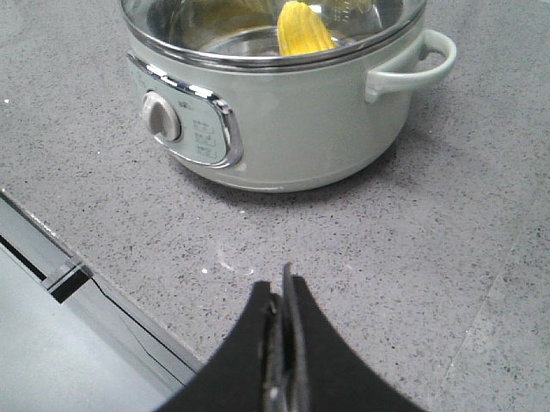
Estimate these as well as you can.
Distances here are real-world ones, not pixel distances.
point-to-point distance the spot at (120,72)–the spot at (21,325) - 78.5 centimetres
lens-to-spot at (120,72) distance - 51.6 centimetres
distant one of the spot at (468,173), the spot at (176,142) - the spot at (468,173)
